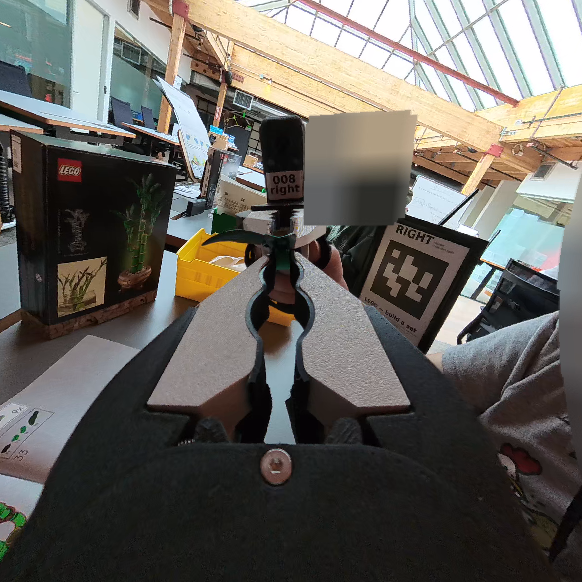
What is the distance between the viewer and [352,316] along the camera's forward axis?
92 millimetres

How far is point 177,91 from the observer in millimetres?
1240

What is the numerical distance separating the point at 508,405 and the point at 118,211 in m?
0.565

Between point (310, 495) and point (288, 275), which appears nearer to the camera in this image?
point (310, 495)

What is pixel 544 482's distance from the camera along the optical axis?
295 mm

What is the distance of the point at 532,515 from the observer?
0.974 feet

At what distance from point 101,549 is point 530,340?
1.431 ft

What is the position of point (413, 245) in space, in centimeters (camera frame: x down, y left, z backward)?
(-11.6, -29.6, -64.7)

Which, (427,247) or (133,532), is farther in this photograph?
(427,247)

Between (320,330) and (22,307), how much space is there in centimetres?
48.8

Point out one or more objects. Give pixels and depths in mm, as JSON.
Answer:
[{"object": "yellow bin", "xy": [204, 271], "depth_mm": 547}, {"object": "marker sign", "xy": [410, 278], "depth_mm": 664}]

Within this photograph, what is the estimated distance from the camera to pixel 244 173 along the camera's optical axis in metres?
2.378

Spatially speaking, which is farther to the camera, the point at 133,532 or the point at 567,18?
the point at 567,18

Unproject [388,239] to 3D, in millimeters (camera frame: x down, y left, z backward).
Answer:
(-140, -255, -693)

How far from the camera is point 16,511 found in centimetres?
22.4

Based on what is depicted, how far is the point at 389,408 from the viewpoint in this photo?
0.215 ft

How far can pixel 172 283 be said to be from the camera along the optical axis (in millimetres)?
616

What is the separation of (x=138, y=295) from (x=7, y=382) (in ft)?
0.689
